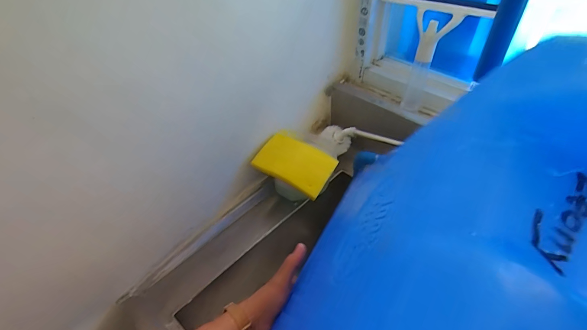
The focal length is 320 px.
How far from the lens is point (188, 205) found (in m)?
0.585

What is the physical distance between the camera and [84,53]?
213mm

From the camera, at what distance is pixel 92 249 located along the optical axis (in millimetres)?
477

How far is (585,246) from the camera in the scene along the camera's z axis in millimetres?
175

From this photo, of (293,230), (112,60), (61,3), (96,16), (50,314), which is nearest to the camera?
(61,3)

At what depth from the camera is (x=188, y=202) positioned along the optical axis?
22.86 inches

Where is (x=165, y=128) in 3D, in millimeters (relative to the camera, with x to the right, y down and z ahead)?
(-172, -48, 431)

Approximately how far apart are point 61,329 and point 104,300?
0.065 m

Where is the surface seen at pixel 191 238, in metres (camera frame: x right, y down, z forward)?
(-0.198, 0.143, 0.627)

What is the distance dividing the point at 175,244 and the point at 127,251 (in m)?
0.089

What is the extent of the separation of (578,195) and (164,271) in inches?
23.73

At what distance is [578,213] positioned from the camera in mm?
181

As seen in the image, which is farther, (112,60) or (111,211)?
(111,211)

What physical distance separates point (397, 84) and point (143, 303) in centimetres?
69.7

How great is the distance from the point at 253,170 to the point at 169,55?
1.142 feet

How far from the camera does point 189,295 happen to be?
56.1 centimetres

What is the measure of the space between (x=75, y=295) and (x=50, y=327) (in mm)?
54

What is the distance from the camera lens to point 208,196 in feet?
2.016

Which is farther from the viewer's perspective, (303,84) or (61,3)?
(303,84)

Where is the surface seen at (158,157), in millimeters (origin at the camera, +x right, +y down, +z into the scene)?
(-192, -10, 459)

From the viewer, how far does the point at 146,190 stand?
1.595ft

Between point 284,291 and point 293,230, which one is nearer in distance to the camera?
point 284,291

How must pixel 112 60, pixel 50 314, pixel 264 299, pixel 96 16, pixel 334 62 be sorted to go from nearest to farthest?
pixel 96 16
pixel 112 60
pixel 264 299
pixel 50 314
pixel 334 62
